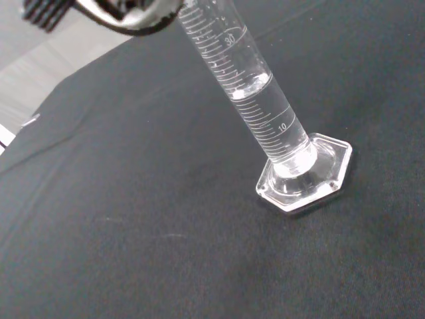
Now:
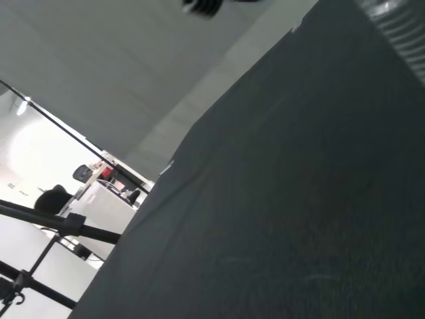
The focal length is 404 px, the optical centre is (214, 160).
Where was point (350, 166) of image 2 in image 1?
[203, 161]
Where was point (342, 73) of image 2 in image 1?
[207, 81]
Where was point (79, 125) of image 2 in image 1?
out of view
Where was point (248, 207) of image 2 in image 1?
[122, 178]
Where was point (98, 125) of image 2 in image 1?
out of view
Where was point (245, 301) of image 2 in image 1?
[117, 249]
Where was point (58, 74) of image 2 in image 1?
out of view
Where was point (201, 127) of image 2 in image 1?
[72, 87]
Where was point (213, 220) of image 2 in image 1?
[88, 184]
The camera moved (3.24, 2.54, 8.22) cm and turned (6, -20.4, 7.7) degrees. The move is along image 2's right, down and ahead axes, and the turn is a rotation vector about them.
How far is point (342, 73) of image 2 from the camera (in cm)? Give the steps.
In image 1: (207, 81)
Lens distortion: small
Without the rotation = (207, 81) rotated by (-6, 20.4, -7.7) degrees = (347, 113)
Parallax in y = 113 - 73 = 40 px
Pixels from centre = 113 - 160 = -47 px
Depth = (focal length * move down - pixels from centre * move ahead) / parallax = (404 * 2.54 - (-47) * 8.22) / 40 = (1026.16 - (-386.34)) / 40 = 1412.5 / 40 = 35.3 cm
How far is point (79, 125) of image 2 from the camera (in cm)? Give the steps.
In image 1: out of view, so can't triangulate
Estimated depth: about 212.8 cm
